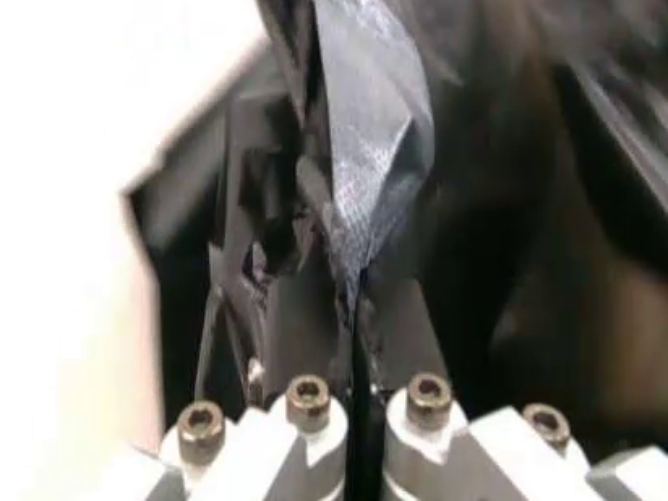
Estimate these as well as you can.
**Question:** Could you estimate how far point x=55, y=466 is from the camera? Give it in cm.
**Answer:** The camera is 23 centimetres from point x=55, y=466.

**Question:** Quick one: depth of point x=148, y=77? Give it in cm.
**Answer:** The camera is 23 centimetres from point x=148, y=77.

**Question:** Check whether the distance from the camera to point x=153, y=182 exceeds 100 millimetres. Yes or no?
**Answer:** Yes

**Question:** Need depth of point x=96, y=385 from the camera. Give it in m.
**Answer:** It's roughly 0.23 metres from the lens.

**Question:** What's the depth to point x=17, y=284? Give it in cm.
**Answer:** About 21 centimetres from the camera.

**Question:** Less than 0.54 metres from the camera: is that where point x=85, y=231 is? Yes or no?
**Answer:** Yes

